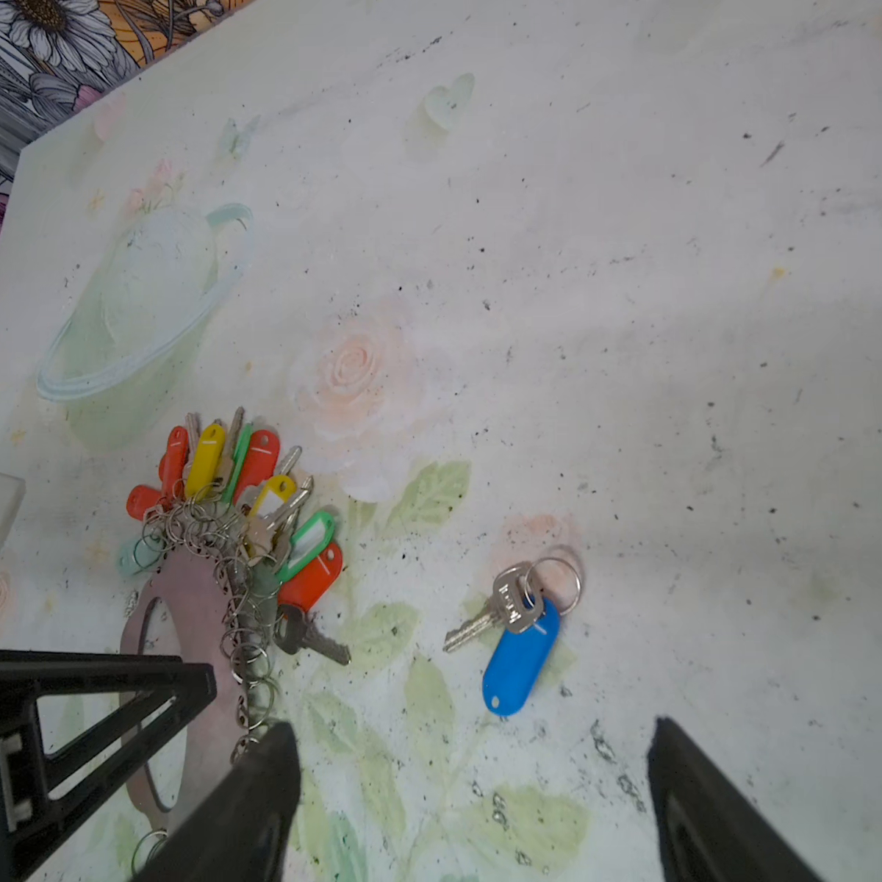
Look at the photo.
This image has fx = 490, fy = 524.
Sliding the camera sideways to centre the tagged keys located at (239, 489), which way should it move, right or left?
left
Suppose a half-photo thumbnail must include the tagged keys located at (239, 489). Which half, right or left, should it show?
left
A laser rangefinder at the camera fires one pulse that strikes both the tagged keys located at (239, 489) and the loose blue-tagged key located at (520, 664). Does the reflection off the tagged keys located at (239, 489) come back earlier?
no
